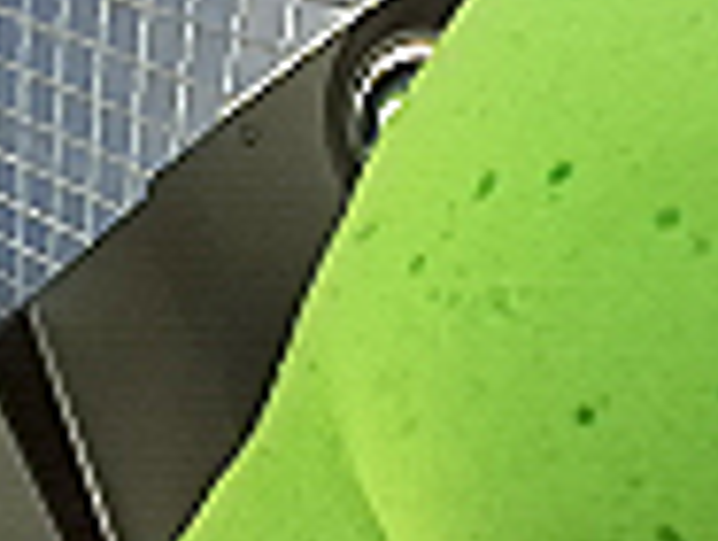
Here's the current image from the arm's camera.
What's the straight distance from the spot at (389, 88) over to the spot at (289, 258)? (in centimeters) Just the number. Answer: 9.2
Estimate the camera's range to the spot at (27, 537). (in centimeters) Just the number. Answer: 47.1
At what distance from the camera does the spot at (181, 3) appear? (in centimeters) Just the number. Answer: 62.6
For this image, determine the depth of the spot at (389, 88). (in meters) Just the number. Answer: 0.247
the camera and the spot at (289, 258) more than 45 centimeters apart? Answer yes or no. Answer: no
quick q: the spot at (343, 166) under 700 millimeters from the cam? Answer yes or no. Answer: yes
